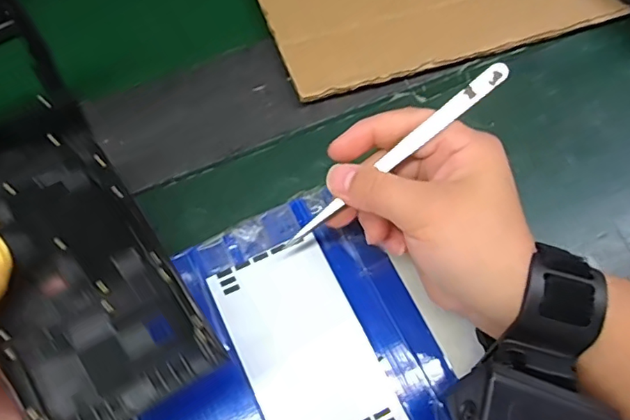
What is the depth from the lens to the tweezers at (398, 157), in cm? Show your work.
Edges: (281, 246), (506, 67)
Physical span parallel to the image plane ≈ 14.7 cm
Span in pixels = √((506 − 281)² + (246 − 67)²) = 288 px
Focal length ≈ 520 px
Depth = focal length × physical span / span in pixels = 520 × 14.7 / 288 = 26.5 cm
